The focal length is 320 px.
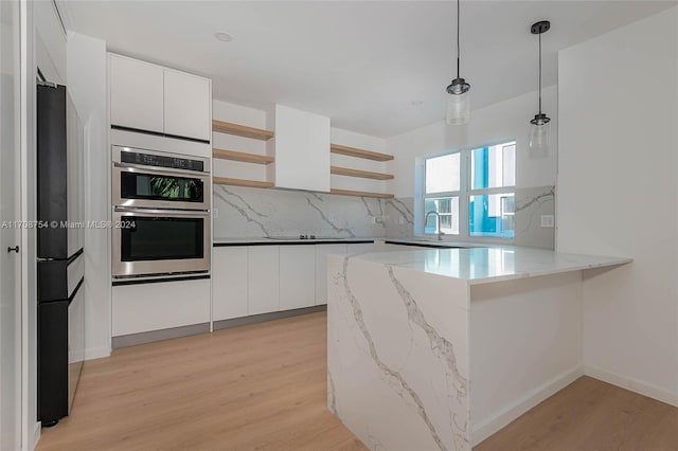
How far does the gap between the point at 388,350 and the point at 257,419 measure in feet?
2.75

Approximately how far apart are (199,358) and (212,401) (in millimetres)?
682

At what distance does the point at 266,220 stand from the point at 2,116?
2.78m

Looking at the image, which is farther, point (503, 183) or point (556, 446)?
point (503, 183)

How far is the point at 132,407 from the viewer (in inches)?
70.5

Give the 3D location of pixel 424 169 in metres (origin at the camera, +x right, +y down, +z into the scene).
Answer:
(1.20, -0.78, 4.50)

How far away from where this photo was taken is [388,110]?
3.77 m

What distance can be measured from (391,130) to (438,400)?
3.93 meters

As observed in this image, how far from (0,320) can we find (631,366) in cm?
328

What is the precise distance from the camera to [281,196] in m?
4.06

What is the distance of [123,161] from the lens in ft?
8.36

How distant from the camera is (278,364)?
234 cm

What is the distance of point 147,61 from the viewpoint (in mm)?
2693

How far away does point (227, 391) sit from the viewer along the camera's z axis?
1.96 m

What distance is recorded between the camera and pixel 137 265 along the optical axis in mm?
2607

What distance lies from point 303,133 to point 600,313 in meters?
3.22

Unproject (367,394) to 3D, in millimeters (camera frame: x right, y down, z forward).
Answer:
(133, 802, 1514)

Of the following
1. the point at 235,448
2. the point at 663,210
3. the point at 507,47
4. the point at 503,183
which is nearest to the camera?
the point at 235,448

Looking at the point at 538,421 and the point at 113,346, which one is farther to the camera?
the point at 113,346

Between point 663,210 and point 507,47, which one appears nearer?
point 663,210

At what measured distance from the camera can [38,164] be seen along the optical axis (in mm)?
1514

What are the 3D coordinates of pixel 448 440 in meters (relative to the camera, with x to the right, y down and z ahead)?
(0.40, 0.78, 1.16)

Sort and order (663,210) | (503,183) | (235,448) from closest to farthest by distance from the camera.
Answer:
(235,448) → (663,210) → (503,183)
